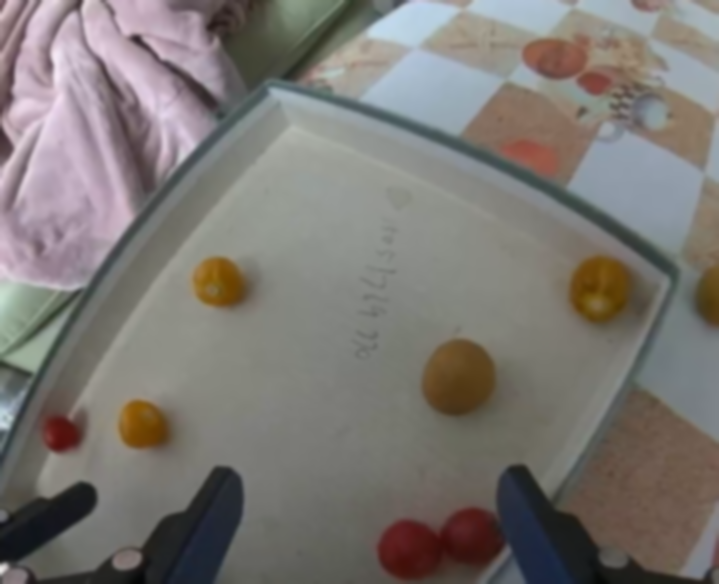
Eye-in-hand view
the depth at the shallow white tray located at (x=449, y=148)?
163 millimetres
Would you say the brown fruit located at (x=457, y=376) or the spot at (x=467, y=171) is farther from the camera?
the spot at (x=467, y=171)
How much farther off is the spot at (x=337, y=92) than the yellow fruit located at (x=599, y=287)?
106 millimetres
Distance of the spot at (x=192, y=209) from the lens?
210 millimetres
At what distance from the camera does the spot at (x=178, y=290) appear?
203 millimetres
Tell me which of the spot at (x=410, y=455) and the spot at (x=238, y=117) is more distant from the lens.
the spot at (x=238, y=117)
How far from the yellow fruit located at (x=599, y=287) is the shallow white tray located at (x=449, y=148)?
79 millimetres
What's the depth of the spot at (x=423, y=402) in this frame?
150 millimetres
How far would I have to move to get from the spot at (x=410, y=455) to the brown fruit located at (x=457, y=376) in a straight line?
36 millimetres
